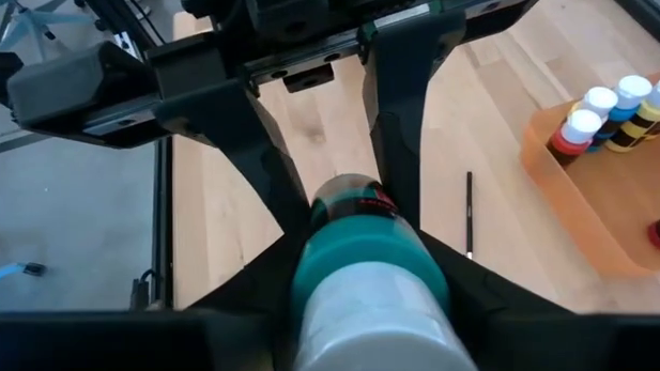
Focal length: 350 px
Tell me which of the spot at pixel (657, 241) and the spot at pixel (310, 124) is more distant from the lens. spot at pixel (310, 124)
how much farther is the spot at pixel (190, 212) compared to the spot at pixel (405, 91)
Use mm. 369
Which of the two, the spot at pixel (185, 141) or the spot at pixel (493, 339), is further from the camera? spot at pixel (185, 141)
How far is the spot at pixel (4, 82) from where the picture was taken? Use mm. 542
